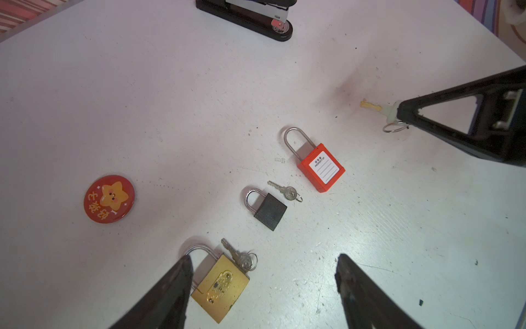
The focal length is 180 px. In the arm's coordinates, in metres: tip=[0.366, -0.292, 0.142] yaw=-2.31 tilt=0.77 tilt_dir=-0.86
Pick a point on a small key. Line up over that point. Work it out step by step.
Small key: at (239, 255)
Spot straight below the gripper: (249, 241)
Gap right in the picture ≈ -0.012 m
Gap up in the picture ≈ -0.014 m
Picture right, in the arm's axes = (cos(yaw), sin(yaw)) = (cos(-2.31), sin(-2.31)) = (-0.674, -0.739)
Picture up, in the arm's axes = (-sin(yaw), cos(yaw)) = (0.739, -0.674)
Move = gap right × picture right + gap up × picture up = -0.012 × (-0.674, -0.739) + (-0.014) × (0.739, -0.674) = (-0.002, 0.018) m
Goal = tip + move = (0.366, -0.292) + (-0.002, 0.018) = (0.364, -0.274) m
Distance to move = √((-0.002)² + 0.018²) = 0.018 m
Lined up to begin with (within 0.02 m)? 0.018 < 0.02, so yes
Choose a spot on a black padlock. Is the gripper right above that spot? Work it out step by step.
Black padlock: at (268, 210)
Spot straight below the gripper: (249, 241)
Gap right in the picture ≈ 0.022 m
Gap up in the picture ≈ 0.032 m
Picture right, in the arm's axes = (cos(yaw), sin(yaw)) = (cos(-2.31), sin(-2.31)) = (-0.674, -0.739)
Picture up, in the arm's axes = (-sin(yaw), cos(yaw)) = (0.739, -0.674)
Move = gap right × picture right + gap up × picture up = 0.022 × (-0.674, -0.739) + 0.032 × (0.739, -0.674) = (0.009, -0.038) m
Goal = tip + move = (0.366, -0.292) + (0.009, -0.038) = (0.375, -0.330) m
Distance to move = √(0.009² + (-0.038)²) = 0.039 m
Lined up (within 0.02 m)? 0.039 ≥ 0.02, so no
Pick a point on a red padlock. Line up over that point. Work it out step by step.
Red padlock: at (321, 168)
Spot straight below the gripper: (249, 241)
Gap right in the picture ≈ 0.087 m
Gap up in the picture ≈ 0.079 m
Picture right, in the arm's axes = (cos(yaw), sin(yaw)) = (cos(-2.31), sin(-2.31)) = (-0.674, -0.739)
Picture up, in the arm's axes = (-sin(yaw), cos(yaw)) = (0.739, -0.674)
Move = gap right × picture right + gap up × picture up = 0.087 × (-0.674, -0.739) + 0.079 × (0.739, -0.674) = (0.000, -0.118) m
Goal = tip + move = (0.366, -0.292) + (0.000, -0.118) = (0.366, -0.410) m
Distance to move = √(0.000² + (-0.118)²) = 0.118 m
Lined up to begin with (within 0.02 m)? 0.118 ≥ 0.02, so no
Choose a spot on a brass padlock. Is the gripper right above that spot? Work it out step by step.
Brass padlock: at (220, 287)
Spot straight below the gripper: (249, 241)
Gap right in the picture ≈ -0.029 m
Gap up in the picture ≈ -0.039 m
Picture right, in the arm's axes = (cos(yaw), sin(yaw)) = (cos(-2.31), sin(-2.31)) = (-0.674, -0.739)
Picture up, in the arm's axes = (-sin(yaw), cos(yaw)) = (0.739, -0.674)
Move = gap right × picture right + gap up × picture up = -0.029 × (-0.674, -0.739) + (-0.039) × (0.739, -0.674) = (-0.009, 0.048) m
Goal = tip + move = (0.366, -0.292) + (-0.009, 0.048) = (0.357, -0.244) m
Distance to move = √((-0.009)² + 0.048²) = 0.049 m
Lined up (within 0.02 m)? 0.049 ≥ 0.02, so no
